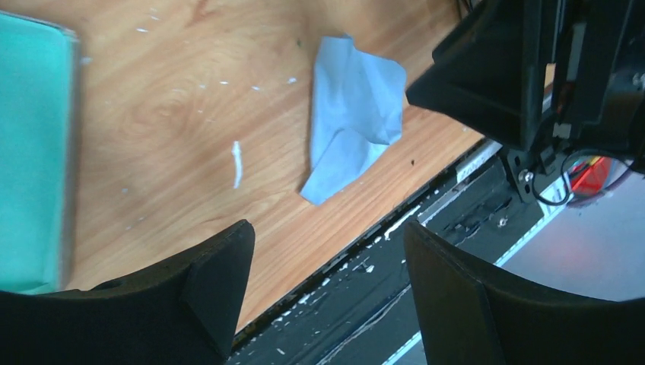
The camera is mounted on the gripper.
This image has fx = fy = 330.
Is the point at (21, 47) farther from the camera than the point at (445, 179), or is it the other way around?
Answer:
The point at (445, 179).
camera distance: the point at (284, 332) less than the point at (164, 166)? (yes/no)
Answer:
No.
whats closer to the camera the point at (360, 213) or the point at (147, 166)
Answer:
The point at (147, 166).
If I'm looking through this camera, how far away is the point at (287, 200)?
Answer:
252 mm.
